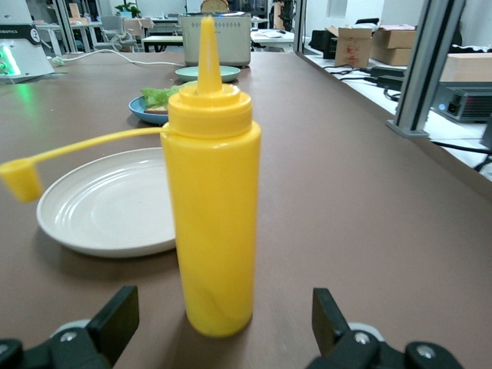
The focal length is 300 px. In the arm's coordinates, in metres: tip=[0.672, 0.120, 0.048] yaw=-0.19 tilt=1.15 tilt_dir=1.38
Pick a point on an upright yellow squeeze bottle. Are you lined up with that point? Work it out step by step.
Upright yellow squeeze bottle: at (214, 223)
Where the gripper would land if lowered vertically: (228, 294)
Offset right in the picture ≈ -0.005 m
Offset up in the picture ≈ 0.003 m
Picture right, in the arm's axes = (cos(yaw), sin(yaw)) = (cos(-0.19), sin(-0.19)) = (0.982, -0.189)
Picture up, in the arm's axes = (-sin(yaw), cos(yaw)) = (0.189, 0.982)
Move = offset right × picture right + offset up × picture up = -0.005 × (0.982, -0.189) + 0.003 × (0.189, 0.982) = (-0.004, 0.004) m
Target = tip + move = (0.672, 0.120) + (-0.004, 0.004) = (0.668, 0.124) m
Length of the move = √((-0.004)² + 0.004²) = 0.006 m
Lined up (within 0.02 m)? 0.006 < 0.02, so yes
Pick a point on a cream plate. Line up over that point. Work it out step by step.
Cream plate: at (108, 204)
Where the gripper would land if lowered vertically: (228, 294)
Offset right in the picture ≈ -0.136 m
Offset up in the picture ≈ 0.149 m
Picture right, in the arm's axes = (cos(yaw), sin(yaw)) = (cos(-0.19), sin(-0.19)) = (0.982, -0.189)
Picture up, in the arm's axes = (-sin(yaw), cos(yaw)) = (0.189, 0.982)
Move = offset right × picture right + offset up × picture up = -0.136 × (0.982, -0.189) + 0.149 × (0.189, 0.982) = (-0.105, 0.172) m
Target = tip + move = (0.672, 0.120) + (-0.105, 0.172) = (0.567, 0.292) m
Length of the move = √((-0.105)² + 0.172²) = 0.202 m
Lined up before moving (within 0.02 m)? 0.202 ≥ 0.02, so no
